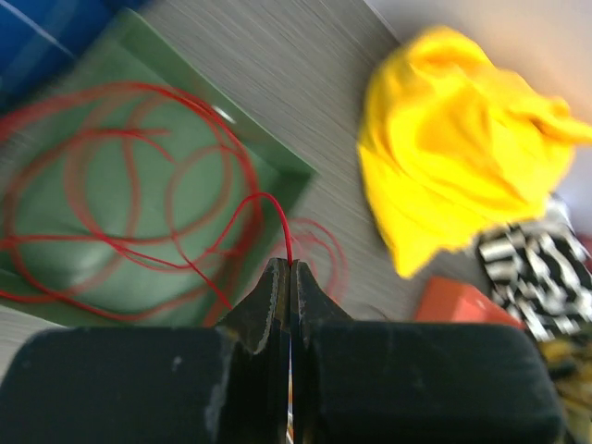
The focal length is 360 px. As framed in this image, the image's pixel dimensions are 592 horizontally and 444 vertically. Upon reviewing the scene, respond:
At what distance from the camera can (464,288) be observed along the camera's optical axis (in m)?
0.473

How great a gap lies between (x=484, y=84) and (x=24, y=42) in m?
0.351

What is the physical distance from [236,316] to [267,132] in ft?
0.728

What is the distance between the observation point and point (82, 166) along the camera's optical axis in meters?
0.277

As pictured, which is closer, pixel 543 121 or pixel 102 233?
pixel 102 233

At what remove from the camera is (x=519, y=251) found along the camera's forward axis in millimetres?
553

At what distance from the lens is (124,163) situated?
0.292 m

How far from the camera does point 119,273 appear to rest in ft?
0.983

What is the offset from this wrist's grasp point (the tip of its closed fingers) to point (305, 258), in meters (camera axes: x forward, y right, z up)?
(0.252, 0.013, -0.020)

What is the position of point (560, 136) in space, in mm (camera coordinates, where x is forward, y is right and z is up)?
(415, 304, 101)

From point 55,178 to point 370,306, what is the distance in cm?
36.5

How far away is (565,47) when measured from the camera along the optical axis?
34.5 cm

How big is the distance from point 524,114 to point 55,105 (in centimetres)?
37.6

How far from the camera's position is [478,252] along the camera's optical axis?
1.880 feet

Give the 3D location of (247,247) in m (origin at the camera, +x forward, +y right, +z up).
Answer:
(0.349, -0.047, -0.022)

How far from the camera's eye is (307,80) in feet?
1.230

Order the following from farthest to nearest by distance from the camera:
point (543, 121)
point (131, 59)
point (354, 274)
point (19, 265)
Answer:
point (354, 274), point (543, 121), point (131, 59), point (19, 265)

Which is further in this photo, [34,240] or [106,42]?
[34,240]

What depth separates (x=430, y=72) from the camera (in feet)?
1.070

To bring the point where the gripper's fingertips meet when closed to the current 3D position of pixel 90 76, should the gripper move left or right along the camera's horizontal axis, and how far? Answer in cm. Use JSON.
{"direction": "left", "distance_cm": 12.9}

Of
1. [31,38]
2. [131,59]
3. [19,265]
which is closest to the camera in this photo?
[31,38]

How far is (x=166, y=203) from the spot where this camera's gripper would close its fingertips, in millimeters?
201

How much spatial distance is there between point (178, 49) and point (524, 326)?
0.633 metres

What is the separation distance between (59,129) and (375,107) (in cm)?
28.9

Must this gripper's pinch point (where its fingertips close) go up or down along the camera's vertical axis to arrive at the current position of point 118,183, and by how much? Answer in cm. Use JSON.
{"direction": "up", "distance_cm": 5.1}

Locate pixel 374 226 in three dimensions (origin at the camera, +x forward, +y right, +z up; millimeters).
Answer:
(451, 96, -3)

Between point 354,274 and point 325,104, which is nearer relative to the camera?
point 325,104
